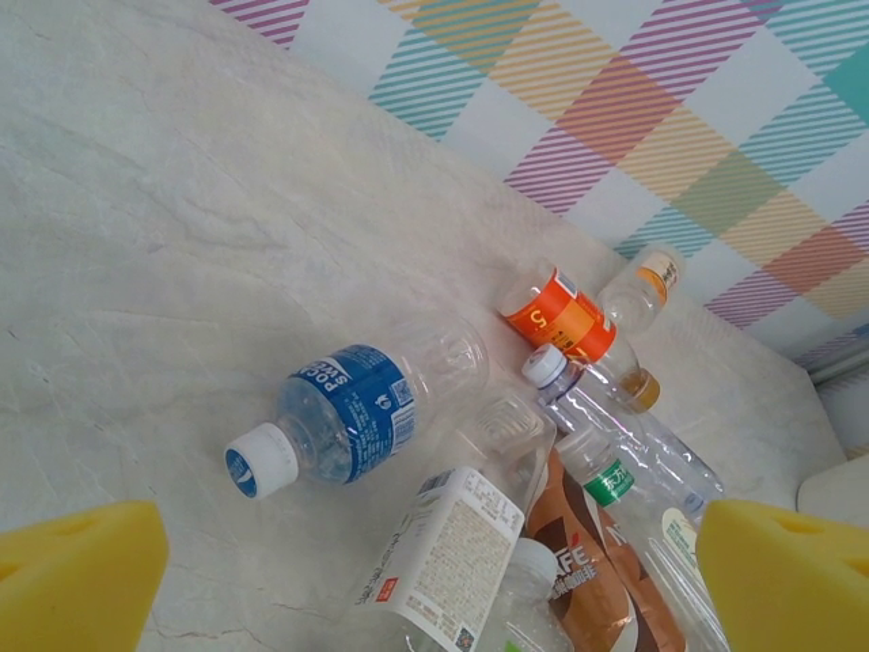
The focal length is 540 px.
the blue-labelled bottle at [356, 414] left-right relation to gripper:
left
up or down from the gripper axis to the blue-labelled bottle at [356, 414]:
down
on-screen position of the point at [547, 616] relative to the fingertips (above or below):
below
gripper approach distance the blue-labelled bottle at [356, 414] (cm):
14
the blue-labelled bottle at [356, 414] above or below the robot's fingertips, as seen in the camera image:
above
